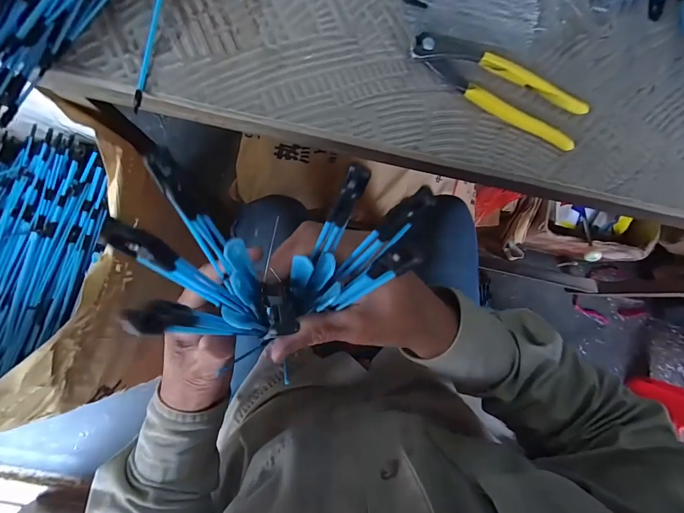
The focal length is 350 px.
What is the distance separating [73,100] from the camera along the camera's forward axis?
35.4cm

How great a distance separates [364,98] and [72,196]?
402mm

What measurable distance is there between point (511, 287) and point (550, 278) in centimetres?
15.2

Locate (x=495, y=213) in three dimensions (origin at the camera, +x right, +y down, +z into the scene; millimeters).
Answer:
(419, -119, 948)

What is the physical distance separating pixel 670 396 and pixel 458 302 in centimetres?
118.1

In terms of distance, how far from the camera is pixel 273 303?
209 mm

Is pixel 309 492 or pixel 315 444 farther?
pixel 315 444

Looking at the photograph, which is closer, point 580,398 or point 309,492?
point 309,492

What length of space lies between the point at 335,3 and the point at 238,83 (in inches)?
4.52

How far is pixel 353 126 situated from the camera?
299 millimetres

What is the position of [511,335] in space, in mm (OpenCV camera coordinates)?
(132, 62, 271)

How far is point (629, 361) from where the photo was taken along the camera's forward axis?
104.2 centimetres

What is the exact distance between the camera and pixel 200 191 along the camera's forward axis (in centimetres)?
89.2

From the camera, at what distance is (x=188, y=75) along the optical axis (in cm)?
28.9

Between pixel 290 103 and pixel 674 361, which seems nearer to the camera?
pixel 290 103

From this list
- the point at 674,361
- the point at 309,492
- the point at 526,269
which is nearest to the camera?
the point at 309,492

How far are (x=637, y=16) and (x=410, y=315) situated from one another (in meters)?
0.371

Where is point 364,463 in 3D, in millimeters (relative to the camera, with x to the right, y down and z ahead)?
(14, 132, 221)

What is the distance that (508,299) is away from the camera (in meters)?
1.037

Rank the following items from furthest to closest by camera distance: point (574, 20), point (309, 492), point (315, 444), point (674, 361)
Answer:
point (674, 361)
point (574, 20)
point (315, 444)
point (309, 492)

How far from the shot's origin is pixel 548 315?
1020 mm

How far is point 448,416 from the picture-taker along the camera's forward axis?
0.350 meters

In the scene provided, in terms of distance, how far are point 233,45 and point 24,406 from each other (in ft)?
1.357
